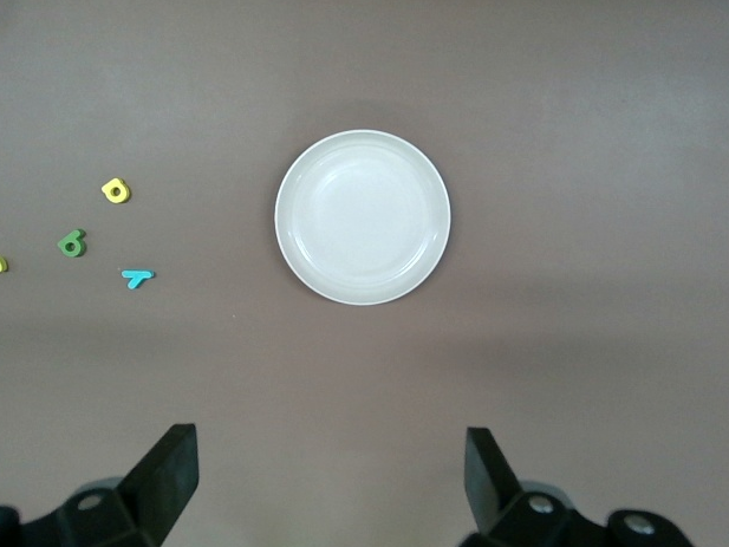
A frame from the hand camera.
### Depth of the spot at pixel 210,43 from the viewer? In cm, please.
49.9 cm

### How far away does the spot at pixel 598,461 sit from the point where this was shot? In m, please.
0.603 m

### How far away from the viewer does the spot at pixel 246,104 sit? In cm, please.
51.3 cm

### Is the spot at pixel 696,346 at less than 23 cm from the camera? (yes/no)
No

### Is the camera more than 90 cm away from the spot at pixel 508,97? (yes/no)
No

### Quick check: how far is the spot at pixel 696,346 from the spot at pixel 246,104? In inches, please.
24.6 in

